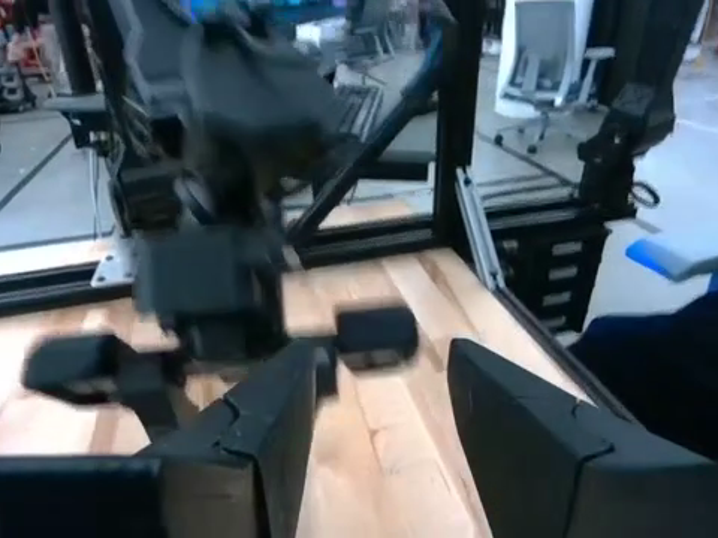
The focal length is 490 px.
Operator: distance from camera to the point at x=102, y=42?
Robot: It's about 16.6 inches away.
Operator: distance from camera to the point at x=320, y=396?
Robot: It's about 9.7 inches away.
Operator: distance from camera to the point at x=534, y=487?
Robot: It's about 2.7 inches away.
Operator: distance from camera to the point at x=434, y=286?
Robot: It's about 22.2 inches away.
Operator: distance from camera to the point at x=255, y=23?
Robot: It's about 9.0 inches away.
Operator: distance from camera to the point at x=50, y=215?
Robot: It's about 109.8 inches away.
